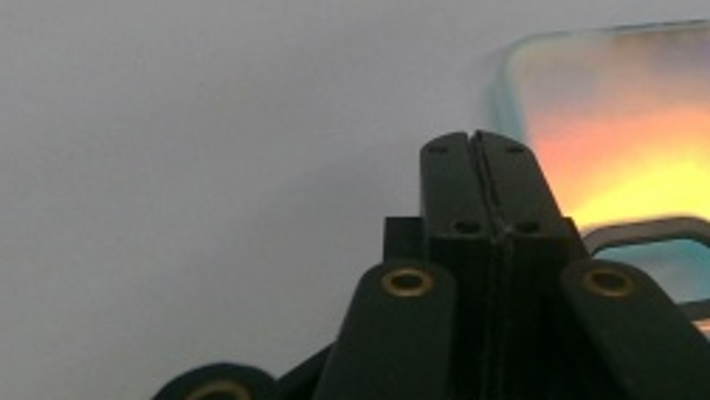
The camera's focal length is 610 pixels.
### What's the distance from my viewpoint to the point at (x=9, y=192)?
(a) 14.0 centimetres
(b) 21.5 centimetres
(a) 14.0 centimetres

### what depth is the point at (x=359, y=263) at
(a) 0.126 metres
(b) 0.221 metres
(a) 0.126 metres

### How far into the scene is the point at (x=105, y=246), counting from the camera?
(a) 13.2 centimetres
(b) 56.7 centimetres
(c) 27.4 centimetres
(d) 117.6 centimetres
(a) 13.2 centimetres

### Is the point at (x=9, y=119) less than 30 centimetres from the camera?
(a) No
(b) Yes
(b) Yes

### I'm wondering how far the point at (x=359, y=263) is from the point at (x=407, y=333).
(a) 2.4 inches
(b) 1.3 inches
(a) 2.4 inches

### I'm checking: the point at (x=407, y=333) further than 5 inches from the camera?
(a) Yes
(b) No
(b) No

